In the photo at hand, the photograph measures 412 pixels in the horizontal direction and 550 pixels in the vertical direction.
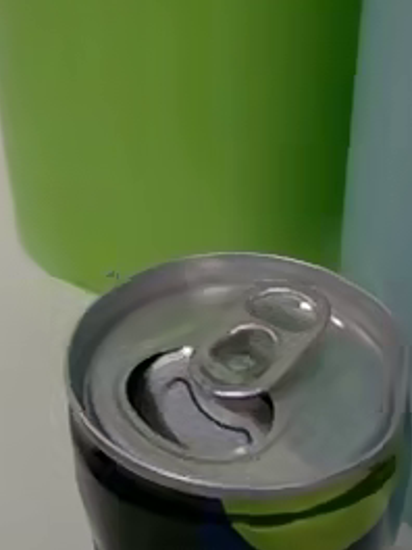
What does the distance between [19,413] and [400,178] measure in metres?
0.140

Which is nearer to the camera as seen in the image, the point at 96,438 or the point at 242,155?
the point at 96,438

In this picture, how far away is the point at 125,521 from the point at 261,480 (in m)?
0.021

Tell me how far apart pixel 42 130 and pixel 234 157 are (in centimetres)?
6.6

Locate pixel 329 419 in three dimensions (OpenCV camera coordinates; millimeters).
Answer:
(17, 20, 111)

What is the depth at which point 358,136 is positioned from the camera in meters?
0.200

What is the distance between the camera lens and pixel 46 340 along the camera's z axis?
0.283 m

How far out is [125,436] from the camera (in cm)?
11.0

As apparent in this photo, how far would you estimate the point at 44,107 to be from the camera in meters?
0.265

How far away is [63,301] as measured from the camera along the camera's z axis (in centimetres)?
30.0

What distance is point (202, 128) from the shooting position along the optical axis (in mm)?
251

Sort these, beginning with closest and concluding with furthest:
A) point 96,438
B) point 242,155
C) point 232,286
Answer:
point 96,438, point 232,286, point 242,155

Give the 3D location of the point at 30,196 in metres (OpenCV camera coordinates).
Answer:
(-0.064, -0.028, 0.299)

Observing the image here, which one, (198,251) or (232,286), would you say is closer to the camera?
(232,286)

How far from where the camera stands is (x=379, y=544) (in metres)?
0.123

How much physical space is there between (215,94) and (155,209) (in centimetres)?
4.5

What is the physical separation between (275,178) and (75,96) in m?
0.068

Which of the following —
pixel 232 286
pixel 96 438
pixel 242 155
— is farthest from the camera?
pixel 242 155

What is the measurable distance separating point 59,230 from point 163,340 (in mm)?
177

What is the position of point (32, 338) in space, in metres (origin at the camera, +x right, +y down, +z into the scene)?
(-0.060, 0.022, 0.284)

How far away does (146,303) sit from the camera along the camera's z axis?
0.435ft

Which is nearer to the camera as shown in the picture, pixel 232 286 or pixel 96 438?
pixel 96 438

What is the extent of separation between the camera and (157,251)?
0.914ft
